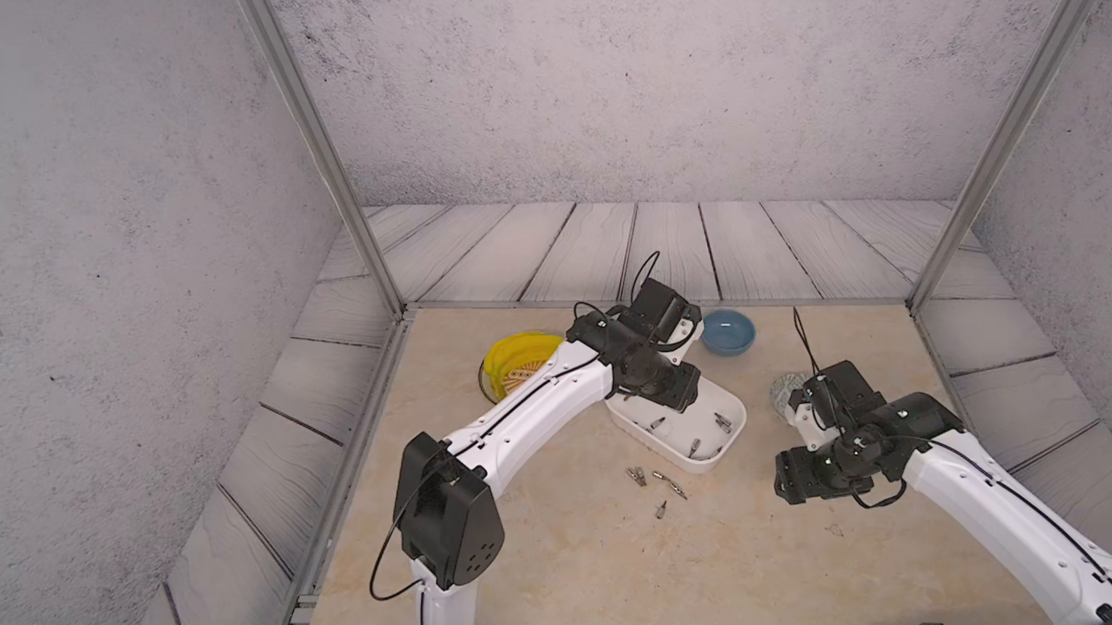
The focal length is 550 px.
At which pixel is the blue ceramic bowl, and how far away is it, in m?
(724, 333), 1.161 m
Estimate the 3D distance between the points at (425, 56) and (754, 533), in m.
0.931
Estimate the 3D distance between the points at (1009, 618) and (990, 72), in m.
0.850
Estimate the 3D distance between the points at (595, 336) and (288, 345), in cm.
58.3
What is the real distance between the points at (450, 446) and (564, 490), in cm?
48.2
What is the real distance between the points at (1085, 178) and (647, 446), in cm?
79.1
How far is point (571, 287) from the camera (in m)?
1.230
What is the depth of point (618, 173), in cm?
103.0
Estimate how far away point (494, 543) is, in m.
0.515
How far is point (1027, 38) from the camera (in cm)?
85.3
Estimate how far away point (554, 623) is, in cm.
81.5
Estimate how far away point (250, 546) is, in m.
0.793
